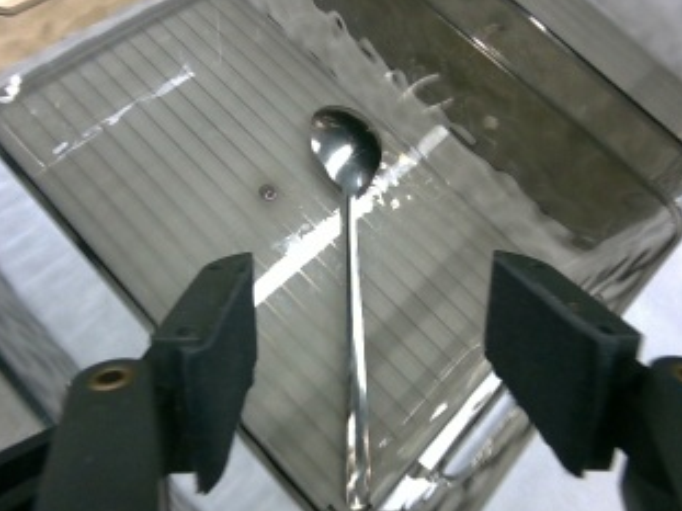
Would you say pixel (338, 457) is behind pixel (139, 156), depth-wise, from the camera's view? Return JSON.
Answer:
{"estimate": false}
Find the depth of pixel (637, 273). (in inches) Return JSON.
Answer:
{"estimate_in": 6.2}
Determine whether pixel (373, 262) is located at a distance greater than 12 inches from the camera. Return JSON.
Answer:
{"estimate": false}
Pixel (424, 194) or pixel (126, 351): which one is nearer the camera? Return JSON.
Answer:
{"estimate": "pixel (126, 351)"}
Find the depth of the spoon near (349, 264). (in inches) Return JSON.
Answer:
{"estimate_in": 8.6}
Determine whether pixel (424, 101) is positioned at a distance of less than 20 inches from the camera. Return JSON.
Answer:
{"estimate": true}
